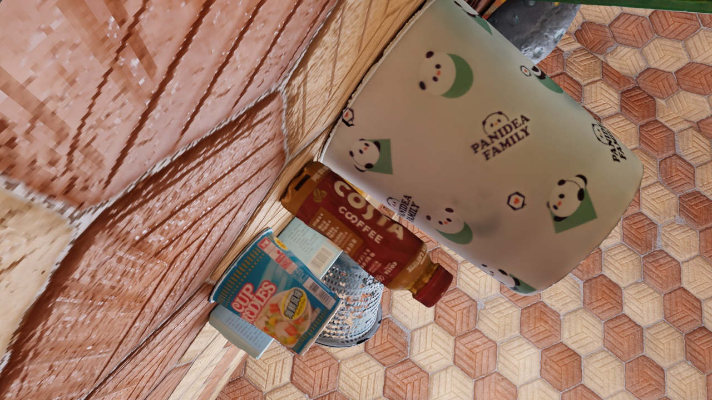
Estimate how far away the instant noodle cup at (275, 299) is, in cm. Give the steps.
Opposite edges: (231, 263), (320, 333)
Physical span ≈ 11.7 cm
Apparent span = √((320 - 231)² + (333 - 263)²) = 113 px
Focal length ≈ 510 px
Depth = focal length × physical span / apparent span = 510 × 11.7 / 113 = 52.8 cm
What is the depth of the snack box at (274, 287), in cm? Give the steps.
Opposite edges: (321, 234), (237, 346)
Physical span ≈ 17.3 cm
Apparent span = √((321 - 237)² + (346 - 234)²) = 140 px
Depth = focal length × physical span / apparent span = 510 × 17.3 / 140 = 63.0 cm
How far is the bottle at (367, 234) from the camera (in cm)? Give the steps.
Opposite edges: (293, 177), (443, 294)
Physical span ≈ 18.2 cm
Apparent span = √((443 - 293)² + (294 - 177)²) = 190 px
Depth = focal length × physical span / apparent span = 510 × 18.2 / 190 = 48.9 cm
